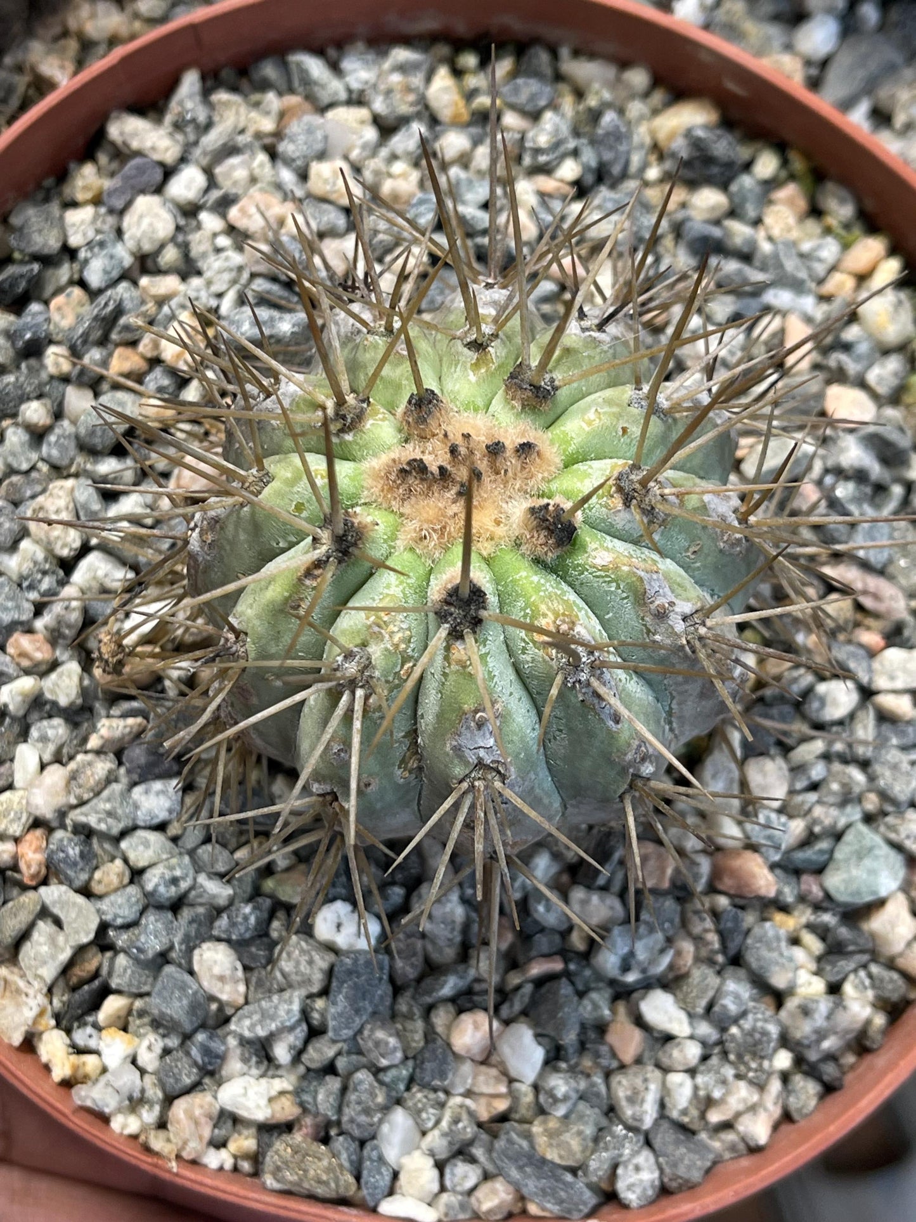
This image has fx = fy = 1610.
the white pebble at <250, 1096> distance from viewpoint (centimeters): 21
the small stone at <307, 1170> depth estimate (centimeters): 21
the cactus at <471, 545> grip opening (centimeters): 8
